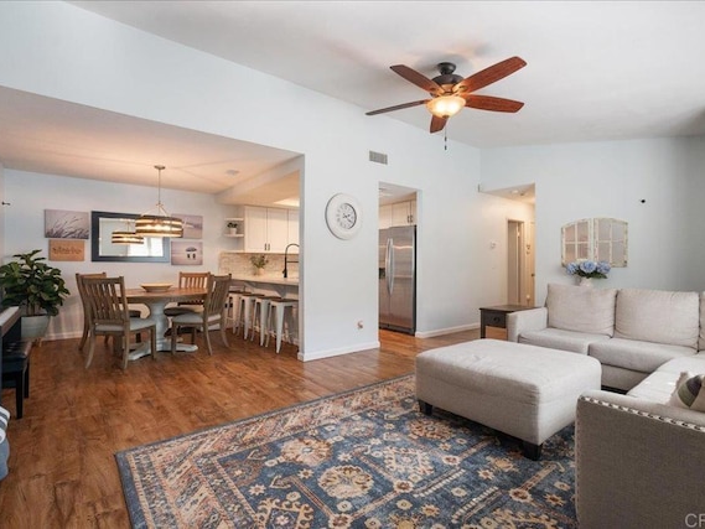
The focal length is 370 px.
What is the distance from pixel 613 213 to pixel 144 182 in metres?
6.65

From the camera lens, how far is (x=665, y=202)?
4.53m

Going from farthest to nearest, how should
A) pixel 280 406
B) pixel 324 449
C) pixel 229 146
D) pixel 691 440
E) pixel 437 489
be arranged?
1. pixel 229 146
2. pixel 280 406
3. pixel 324 449
4. pixel 437 489
5. pixel 691 440

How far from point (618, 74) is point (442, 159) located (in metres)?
2.49

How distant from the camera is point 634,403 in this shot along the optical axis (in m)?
1.28

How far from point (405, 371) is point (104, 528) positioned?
2669 millimetres

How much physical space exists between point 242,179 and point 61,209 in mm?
2537

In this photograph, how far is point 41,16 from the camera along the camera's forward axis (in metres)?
2.59

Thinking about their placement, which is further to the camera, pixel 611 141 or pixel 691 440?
pixel 611 141

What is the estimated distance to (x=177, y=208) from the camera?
239 inches

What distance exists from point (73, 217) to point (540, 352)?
6.05 meters

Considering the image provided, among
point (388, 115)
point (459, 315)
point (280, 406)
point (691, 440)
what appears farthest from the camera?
point (459, 315)

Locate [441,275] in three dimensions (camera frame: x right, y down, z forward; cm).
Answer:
(135, 17, 558)

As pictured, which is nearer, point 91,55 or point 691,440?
point 691,440

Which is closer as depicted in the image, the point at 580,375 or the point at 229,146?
the point at 580,375

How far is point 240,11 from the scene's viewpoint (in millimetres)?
2665

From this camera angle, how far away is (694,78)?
3238 millimetres

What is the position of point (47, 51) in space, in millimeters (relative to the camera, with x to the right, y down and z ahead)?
(-2177, -1521, 2632)

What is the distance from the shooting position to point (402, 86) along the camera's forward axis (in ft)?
12.3

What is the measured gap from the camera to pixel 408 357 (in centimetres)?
423

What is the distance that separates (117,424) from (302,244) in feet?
7.53

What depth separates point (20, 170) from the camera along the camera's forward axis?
15.9 feet

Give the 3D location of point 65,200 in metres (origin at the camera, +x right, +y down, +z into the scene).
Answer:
(-4.05, -0.91, 5.19)
